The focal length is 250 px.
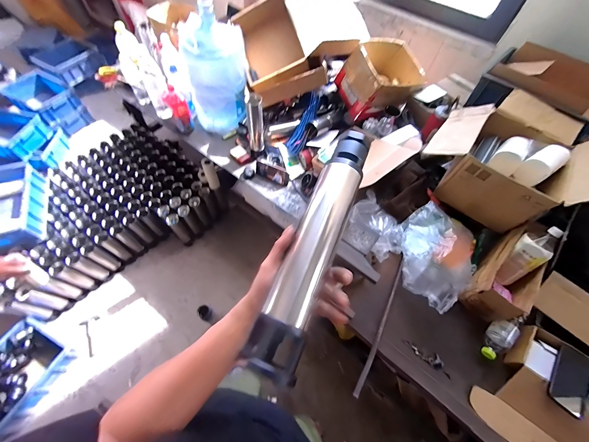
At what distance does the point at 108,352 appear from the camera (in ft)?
4.35

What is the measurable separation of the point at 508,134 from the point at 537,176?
0.21m

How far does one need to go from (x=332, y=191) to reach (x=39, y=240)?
63.46 inches

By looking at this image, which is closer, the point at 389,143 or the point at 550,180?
the point at 550,180

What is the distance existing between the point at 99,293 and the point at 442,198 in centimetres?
180.9

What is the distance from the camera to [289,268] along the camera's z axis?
1.066 feet

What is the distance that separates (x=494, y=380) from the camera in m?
0.71

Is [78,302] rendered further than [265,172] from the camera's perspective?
Yes

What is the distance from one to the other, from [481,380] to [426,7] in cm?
169.2

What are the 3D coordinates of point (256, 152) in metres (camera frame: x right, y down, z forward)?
(-0.179, -0.323, 1.195)

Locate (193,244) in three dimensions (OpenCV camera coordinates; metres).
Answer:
(-0.648, 0.147, 1.626)

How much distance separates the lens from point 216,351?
341 millimetres

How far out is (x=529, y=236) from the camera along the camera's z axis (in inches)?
29.53

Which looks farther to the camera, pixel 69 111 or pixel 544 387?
pixel 69 111

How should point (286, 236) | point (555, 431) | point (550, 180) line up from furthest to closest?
point (550, 180)
point (555, 431)
point (286, 236)

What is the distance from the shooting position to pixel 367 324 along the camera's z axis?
758 mm

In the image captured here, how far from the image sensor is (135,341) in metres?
1.35

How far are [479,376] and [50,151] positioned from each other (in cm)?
264.4

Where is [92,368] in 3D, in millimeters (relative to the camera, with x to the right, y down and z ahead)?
(-1029, 748, 1291)

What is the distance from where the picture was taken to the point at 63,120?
1917 millimetres

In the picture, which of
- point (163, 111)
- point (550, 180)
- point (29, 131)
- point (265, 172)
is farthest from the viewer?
point (29, 131)

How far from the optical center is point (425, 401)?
3.584 feet

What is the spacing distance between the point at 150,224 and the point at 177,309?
1.682 ft
